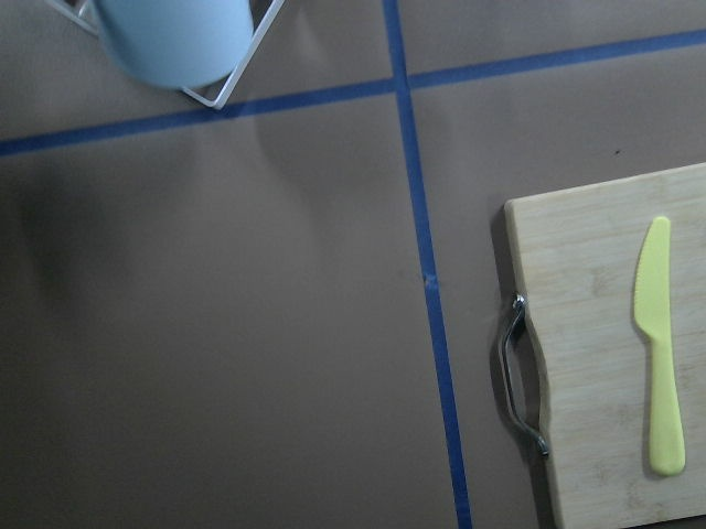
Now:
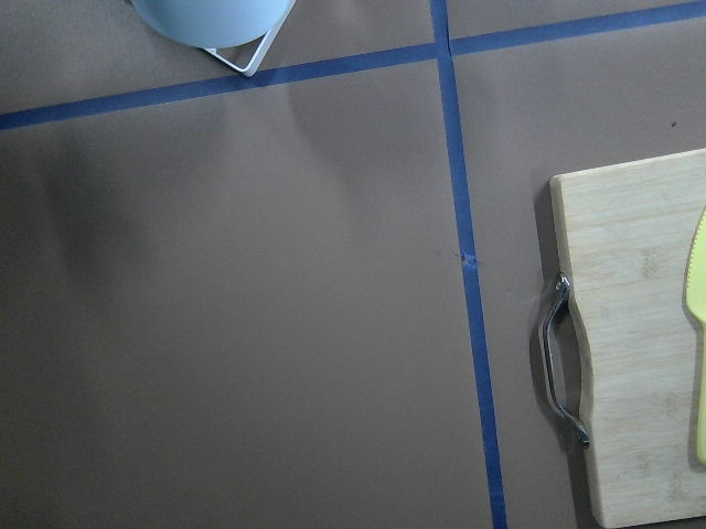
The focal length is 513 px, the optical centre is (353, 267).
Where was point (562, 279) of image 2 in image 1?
[517, 297]
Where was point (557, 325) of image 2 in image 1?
[516, 342]
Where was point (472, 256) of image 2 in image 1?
[433, 276]
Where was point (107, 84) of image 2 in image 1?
[81, 117]
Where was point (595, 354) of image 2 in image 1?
[551, 368]
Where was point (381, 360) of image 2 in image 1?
[348, 379]
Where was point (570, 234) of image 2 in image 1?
[524, 255]
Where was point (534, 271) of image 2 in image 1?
[492, 290]
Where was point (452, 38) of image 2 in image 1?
[410, 73]
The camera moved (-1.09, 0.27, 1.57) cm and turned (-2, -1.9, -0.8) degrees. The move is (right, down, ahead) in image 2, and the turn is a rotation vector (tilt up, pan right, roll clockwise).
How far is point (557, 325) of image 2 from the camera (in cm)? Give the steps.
In image 1: (516, 342)
Lens distortion: small
Corrected for the turn = (516, 342) rotated by (2, 1.9, 0.8) degrees = (533, 327)
Disparity in x = 533 − 557 = -24 px
Pixels from centre = 533 − 353 = 180 px
Depth = (focal length × move right − pixels from centre × move ahead) ÷ disparity = (513 × (-1.09) − 180 × 1.57) ÷ (-24) = (-559.17 − 282.6) ÷ (-24) = -841.77 ÷ (-24) = 35.1 cm
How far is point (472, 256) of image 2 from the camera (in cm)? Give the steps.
In image 1: (433, 276)
Lens distortion: small
Corrected for the turn = (433, 276) rotated by (2, 1.9, 0.8) degrees = (451, 259)
Disparity in x = 451 − 472 = -21 px
Pixels from centre = 451 − 353 = 98 px
Depth = (focal length × move right − pixels from centre × move ahead) ÷ disparity = (513 × (-1.09) − 98 × 1.57) ÷ (-21) = (-559.17 − 153.86) ÷ (-21) = -713.03 ÷ (-21) = 34.0 cm
